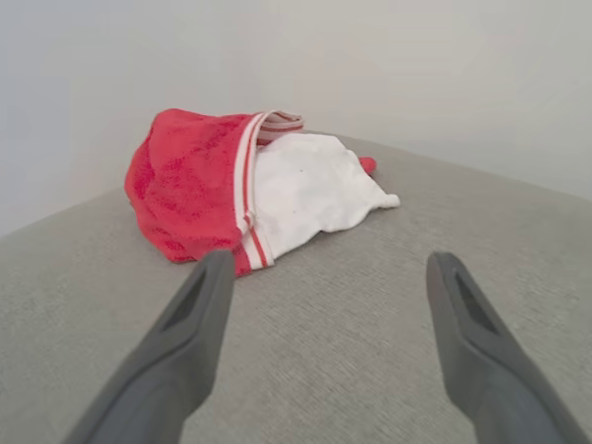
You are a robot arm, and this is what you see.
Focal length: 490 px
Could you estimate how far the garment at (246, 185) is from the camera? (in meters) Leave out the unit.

0.380

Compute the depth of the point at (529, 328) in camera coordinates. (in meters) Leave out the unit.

0.246

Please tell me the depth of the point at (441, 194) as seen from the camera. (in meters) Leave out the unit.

0.391

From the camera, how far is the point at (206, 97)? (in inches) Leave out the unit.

39.6

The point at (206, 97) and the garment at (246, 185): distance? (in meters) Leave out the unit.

0.681

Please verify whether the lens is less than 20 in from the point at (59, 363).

Yep.

